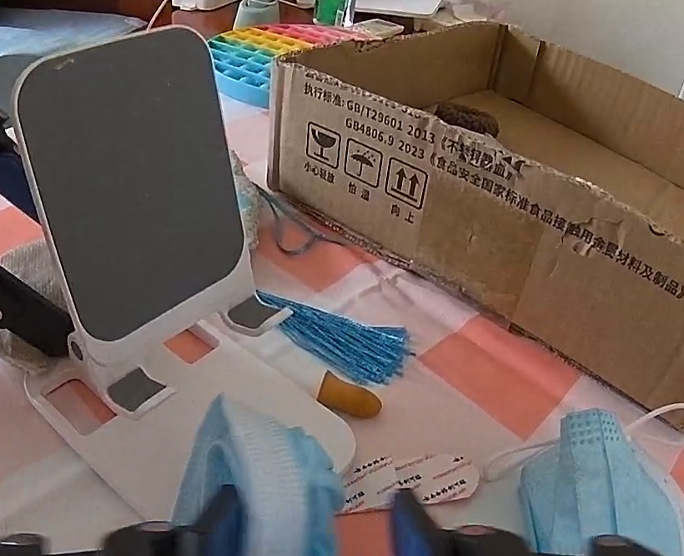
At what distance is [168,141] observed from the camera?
0.166 metres

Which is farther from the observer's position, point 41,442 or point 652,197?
point 652,197

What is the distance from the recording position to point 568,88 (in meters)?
0.441

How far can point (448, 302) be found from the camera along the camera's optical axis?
28.5cm

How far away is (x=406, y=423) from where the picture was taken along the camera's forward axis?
0.224 metres

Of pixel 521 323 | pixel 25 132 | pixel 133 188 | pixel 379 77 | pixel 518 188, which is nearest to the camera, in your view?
pixel 25 132

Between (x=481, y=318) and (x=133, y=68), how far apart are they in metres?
0.187

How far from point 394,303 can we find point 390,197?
0.161ft

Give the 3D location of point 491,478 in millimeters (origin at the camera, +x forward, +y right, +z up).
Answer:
(209, 54, -70)

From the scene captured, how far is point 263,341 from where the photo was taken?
249 millimetres

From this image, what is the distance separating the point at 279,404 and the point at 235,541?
0.360 feet

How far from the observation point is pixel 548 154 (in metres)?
0.406

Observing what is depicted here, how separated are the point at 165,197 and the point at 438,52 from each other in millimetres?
293

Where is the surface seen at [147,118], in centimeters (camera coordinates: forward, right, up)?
(15.8, -5.1, 4.4)

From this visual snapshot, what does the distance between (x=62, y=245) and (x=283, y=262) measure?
0.496ft

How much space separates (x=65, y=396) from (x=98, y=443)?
1.12 inches

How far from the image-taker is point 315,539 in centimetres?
11.4

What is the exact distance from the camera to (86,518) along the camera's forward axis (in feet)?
0.572

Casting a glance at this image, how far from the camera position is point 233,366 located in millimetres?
229

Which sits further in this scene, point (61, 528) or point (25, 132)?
point (61, 528)

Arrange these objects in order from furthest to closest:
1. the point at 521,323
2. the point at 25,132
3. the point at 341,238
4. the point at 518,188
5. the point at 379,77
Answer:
the point at 379,77 > the point at 341,238 > the point at 521,323 > the point at 518,188 > the point at 25,132

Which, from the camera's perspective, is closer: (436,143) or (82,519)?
(82,519)

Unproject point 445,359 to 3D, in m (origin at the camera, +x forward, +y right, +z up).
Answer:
(0.254, 0.043, -0.033)
